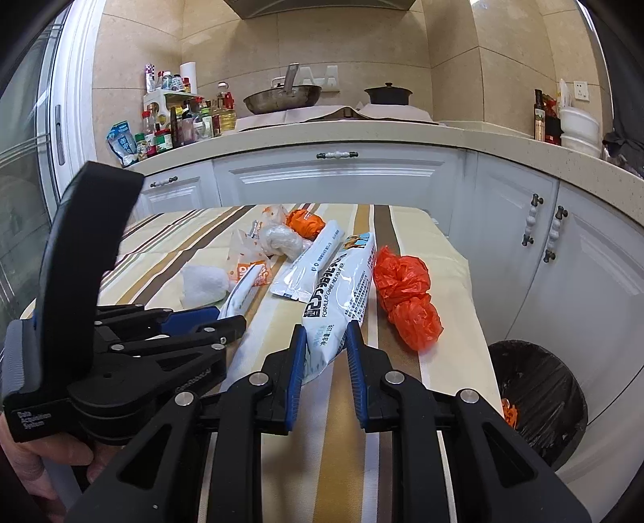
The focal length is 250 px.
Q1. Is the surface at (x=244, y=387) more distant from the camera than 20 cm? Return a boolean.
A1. False

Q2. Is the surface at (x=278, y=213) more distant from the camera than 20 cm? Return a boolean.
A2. True

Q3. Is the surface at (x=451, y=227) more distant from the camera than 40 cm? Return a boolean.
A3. True

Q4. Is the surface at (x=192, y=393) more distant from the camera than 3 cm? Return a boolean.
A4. True

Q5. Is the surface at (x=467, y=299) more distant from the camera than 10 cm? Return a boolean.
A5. True

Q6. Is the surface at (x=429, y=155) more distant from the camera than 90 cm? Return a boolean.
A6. False

